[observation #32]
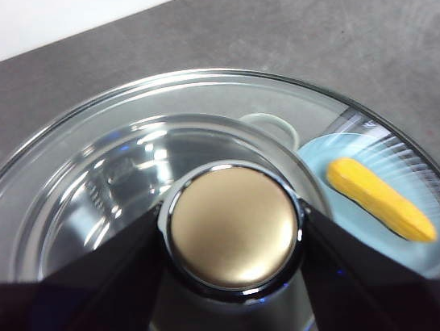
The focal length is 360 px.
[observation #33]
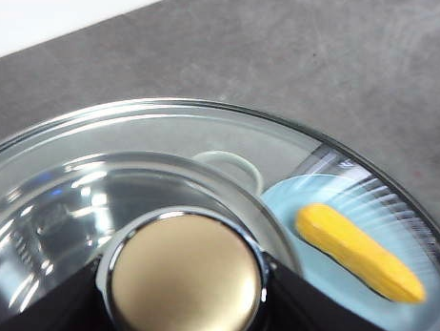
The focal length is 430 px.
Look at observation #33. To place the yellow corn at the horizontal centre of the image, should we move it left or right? left
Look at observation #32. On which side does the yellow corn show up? right
